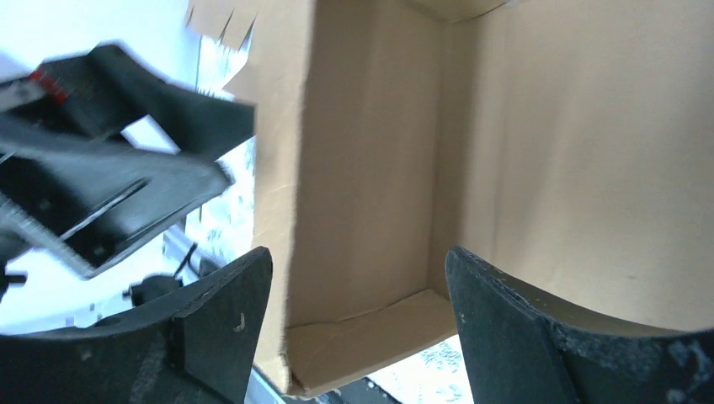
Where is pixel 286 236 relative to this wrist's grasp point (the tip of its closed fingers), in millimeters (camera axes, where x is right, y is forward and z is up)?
(-35, 28, 3)

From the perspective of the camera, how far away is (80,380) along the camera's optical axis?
5.2 cm

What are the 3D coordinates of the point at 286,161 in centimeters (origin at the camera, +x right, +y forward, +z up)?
(-3.6, 18.0, 2.2)

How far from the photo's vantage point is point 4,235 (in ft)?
0.716

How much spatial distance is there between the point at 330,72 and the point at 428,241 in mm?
174

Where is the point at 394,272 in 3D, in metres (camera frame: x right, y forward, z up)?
(0.028, 0.306, -0.055)

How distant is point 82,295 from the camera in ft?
2.370

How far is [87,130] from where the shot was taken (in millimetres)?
217

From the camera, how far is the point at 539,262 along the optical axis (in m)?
0.279

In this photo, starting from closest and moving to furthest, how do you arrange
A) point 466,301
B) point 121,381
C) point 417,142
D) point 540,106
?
point 121,381, point 466,301, point 540,106, point 417,142

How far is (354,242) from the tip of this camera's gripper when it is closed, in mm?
123

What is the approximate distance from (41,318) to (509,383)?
89.0 centimetres

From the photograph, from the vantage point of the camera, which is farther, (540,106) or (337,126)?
(540,106)

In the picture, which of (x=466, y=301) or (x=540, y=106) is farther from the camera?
(x=540, y=106)

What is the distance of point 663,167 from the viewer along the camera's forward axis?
227 millimetres

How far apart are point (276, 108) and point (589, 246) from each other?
0.756 ft

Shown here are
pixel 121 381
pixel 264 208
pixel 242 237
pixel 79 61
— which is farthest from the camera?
pixel 242 237

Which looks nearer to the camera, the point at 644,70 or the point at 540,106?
the point at 644,70

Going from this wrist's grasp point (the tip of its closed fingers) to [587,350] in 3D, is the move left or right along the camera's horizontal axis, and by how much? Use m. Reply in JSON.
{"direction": "right", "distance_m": 0.036}

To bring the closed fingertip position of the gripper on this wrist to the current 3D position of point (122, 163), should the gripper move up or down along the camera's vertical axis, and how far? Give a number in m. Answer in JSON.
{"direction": "up", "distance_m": 0.038}

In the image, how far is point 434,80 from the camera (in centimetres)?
32.0

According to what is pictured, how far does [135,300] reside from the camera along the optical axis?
494 mm

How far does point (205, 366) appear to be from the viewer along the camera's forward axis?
0.086m

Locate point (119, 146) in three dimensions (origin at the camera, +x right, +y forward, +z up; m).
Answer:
(-0.111, 0.167, 0.028)

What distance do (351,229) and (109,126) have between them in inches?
6.72

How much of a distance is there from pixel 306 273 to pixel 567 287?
7.46 inches

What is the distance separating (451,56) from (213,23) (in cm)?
46.9
